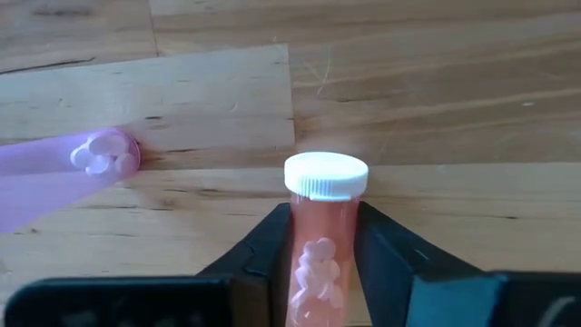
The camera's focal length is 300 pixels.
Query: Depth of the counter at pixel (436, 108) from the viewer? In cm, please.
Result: Approximately 9.5 centimetres
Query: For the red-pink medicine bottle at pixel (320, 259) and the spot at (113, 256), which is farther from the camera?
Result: The spot at (113, 256)
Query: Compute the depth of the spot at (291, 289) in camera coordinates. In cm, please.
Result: Approximately 9.9 centimetres
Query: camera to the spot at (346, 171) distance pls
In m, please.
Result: Approximately 0.093 metres
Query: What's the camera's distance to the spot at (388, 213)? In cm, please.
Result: Approximately 10.8 centimetres
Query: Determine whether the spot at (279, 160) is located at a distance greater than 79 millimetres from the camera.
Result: Yes
